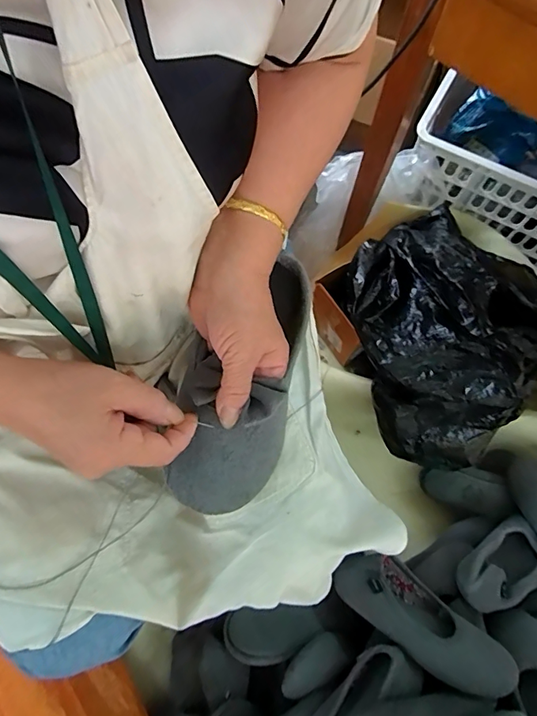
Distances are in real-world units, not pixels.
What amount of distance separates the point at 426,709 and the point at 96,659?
1.340ft

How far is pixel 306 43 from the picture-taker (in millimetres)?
272

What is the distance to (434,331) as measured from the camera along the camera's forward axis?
2.210 feet

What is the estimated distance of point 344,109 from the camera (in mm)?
329

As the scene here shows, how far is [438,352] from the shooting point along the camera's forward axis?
65.5cm

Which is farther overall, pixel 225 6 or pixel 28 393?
pixel 28 393

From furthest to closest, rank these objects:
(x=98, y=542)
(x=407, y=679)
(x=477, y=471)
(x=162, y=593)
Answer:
(x=477, y=471), (x=407, y=679), (x=162, y=593), (x=98, y=542)

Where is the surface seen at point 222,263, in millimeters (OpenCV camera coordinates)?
(-33, -68, 312)

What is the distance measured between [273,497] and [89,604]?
164 millimetres

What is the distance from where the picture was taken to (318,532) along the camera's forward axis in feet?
1.200

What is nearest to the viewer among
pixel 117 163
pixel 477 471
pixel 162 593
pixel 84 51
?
pixel 84 51

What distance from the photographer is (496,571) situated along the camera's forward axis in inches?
24.85

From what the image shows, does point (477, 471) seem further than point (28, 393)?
Yes

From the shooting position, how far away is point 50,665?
336 mm

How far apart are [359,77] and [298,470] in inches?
12.48

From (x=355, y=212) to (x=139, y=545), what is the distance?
71.2 centimetres

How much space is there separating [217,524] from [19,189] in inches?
11.76

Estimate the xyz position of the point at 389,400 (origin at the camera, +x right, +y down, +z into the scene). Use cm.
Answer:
(18.9, 6.7, 67.6)

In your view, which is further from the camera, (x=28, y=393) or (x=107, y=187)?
(x=28, y=393)

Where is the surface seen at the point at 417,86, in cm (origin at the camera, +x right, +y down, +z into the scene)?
(20.2, -36.8, 58.8)

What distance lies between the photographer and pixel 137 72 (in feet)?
0.570

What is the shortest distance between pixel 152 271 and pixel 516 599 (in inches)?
27.26

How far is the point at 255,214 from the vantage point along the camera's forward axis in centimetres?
31.7
